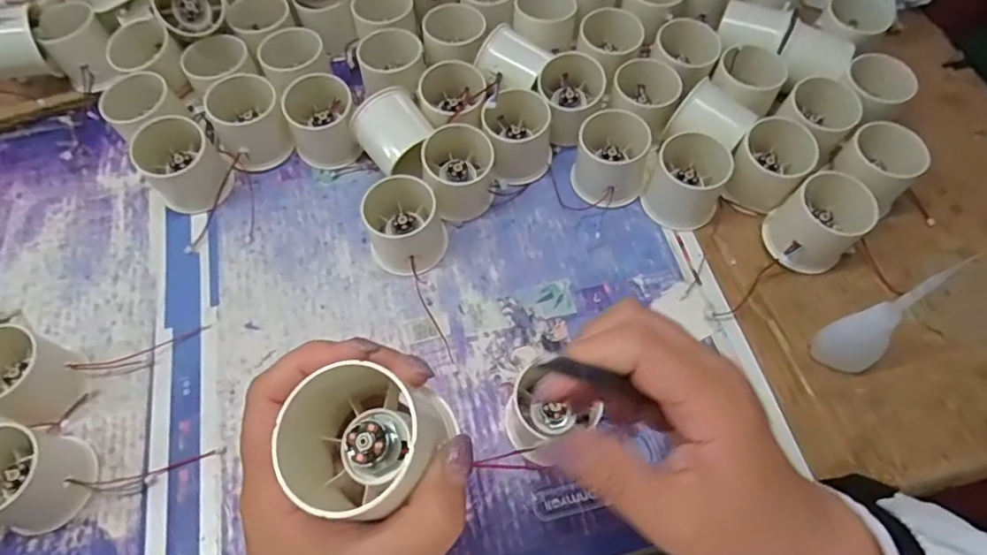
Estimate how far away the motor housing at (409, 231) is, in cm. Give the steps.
Endpoints: (390, 175), (419, 273)
Real size ≈ 7.4 cm
Apparent size = √((419 - 390)² + (273 - 175)²) = 102 px
Focal length ≈ 580 px
Depth = focal length × real size / apparent size = 580 × 7.4 / 102 = 42.1 cm
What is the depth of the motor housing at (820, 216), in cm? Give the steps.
Endpoints: (779, 263), (862, 182)
Real size ≈ 8.0 cm
Apparent size = √((862 - 779)² + (263 - 182)²) = 116 px
Depth = focal length × real size / apparent size = 580 × 8.0 / 116 = 40.0 cm
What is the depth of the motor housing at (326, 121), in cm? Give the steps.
Endpoints: (310, 73), (329, 169)
Real size ≈ 7.7 cm
Apparent size = √((329 - 310)² + (169 - 73)²) = 98 px
Depth = focal length × real size / apparent size = 580 × 7.7 / 98 = 45.6 cm
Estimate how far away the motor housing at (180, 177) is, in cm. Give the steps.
Endpoints: (141, 126), (211, 207)
Real size ≈ 8.0 cm
Apparent size = √((211 - 141)² + (207 - 126)²) = 107 px
Depth = focal length × real size / apparent size = 580 × 8.0 / 107 = 43.4 cm
